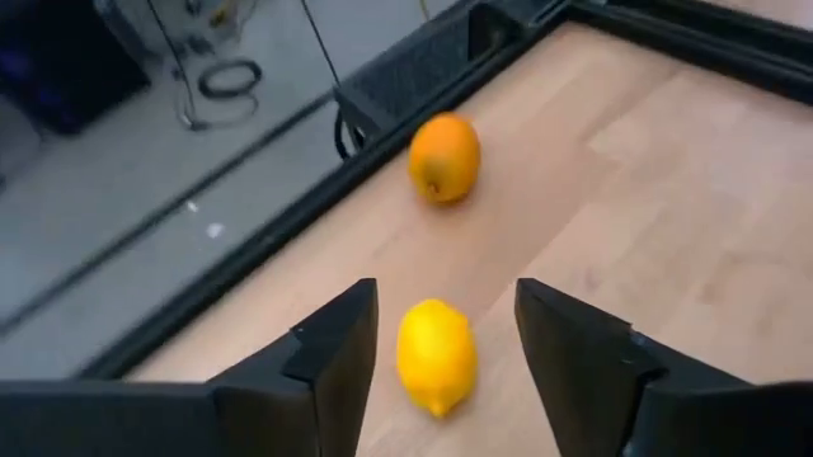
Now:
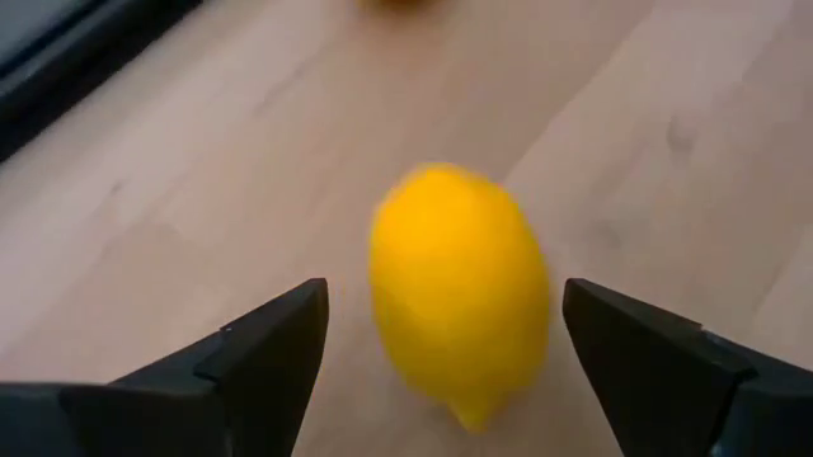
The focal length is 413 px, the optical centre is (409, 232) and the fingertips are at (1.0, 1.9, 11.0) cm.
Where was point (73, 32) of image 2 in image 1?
[288, 219]
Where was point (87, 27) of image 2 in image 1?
[300, 215]
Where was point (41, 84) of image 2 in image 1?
[272, 246]
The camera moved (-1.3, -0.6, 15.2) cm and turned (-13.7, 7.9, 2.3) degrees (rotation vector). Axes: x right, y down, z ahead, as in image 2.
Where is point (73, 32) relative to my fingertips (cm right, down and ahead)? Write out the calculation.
Same point in image 1: (288, 219)
Lens distortion: small
Without the rotation = (288, 219) rotated by (13.7, -7.9, -2.3) degrees = (214, 120)
Parallax in x = 214 - 73 = 141 px
Pixels from centre = 214 - 409 = -195 px
Depth = (focal length * move right - pixels from centre * move ahead) / parallax = (413 * (-1.3) - (-195) * 15.2) / 141 = (-536.9 - (-2964)) / 141 = 2427.1 / 141 = 17.2 cm
Right of the camera ≈ -14.2 cm
Down from the camera ≈ -8.5 cm
From the fingertips = (right, down, depth) - fingertips = (-14.2, -8.5, 17.2) - (1.0, 1.9, 11.0) = (-15.2, -10.4, 6.2) cm
Is that point where the fingertips would close? no
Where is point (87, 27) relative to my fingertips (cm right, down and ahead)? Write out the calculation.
Same point in image 1: (300, 215)
Lens distortion: small
Without the rotation = (300, 215) rotated by (13.7, -7.9, -2.3) degrees = (228, 116)
Parallax in x = 228 - 87 = 141 px
Pixels from centre = 228 - 409 = -181 px
Depth = (focal length * move right - pixels from centre * move ahead) / parallax = (413 * (-1.3) - (-181) * 15.2) / 141 = (-536.9 - (-2751.2)) / 141 = 2214.3 / 141 = 15.7 cm
Right of the camera ≈ -12.4 cm
Down from the camera ≈ -7.9 cm
From the fingertips = (right, down, depth) - fingertips = (-12.4, -7.9, 15.7) - (1.0, 1.9, 11.0) = (-13.4, -9.8, 4.7) cm
Is that point where the fingertips would close? no
